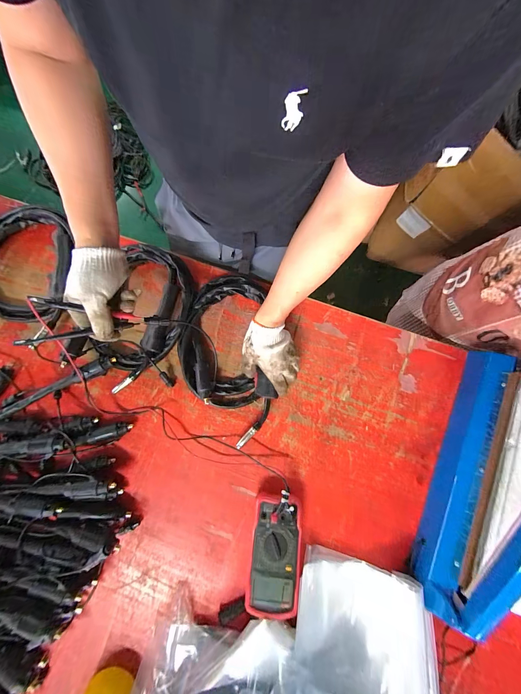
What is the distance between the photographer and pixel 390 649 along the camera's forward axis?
46.9cm

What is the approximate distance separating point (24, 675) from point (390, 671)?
61.8cm

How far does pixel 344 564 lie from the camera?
0.515 metres

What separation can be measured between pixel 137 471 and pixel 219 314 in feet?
1.262

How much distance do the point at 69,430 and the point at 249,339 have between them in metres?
0.409

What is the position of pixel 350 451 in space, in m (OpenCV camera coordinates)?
(0.198, 0.229, 0.575)

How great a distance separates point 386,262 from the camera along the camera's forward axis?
1.390 metres

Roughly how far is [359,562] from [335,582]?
0.061 m

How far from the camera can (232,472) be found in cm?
56.5

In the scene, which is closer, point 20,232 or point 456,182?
point 20,232

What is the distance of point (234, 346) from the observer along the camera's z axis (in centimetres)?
61.1

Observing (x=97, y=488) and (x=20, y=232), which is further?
(x=20, y=232)

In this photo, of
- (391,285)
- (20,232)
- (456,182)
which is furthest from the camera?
(391,285)

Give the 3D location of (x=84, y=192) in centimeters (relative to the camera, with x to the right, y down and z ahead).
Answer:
(-24.1, -21.2, 35.9)

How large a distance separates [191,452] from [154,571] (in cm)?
23.6

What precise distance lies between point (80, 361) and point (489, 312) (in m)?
0.867

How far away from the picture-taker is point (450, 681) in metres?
0.496

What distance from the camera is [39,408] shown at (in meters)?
0.572

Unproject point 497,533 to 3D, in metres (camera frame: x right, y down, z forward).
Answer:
(0.443, 0.349, 0.489)

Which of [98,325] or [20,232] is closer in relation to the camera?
[98,325]

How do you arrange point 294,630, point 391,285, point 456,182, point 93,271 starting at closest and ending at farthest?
point 93,271 → point 294,630 → point 456,182 → point 391,285

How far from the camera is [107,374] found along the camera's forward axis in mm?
584

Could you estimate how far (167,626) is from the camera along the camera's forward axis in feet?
1.612
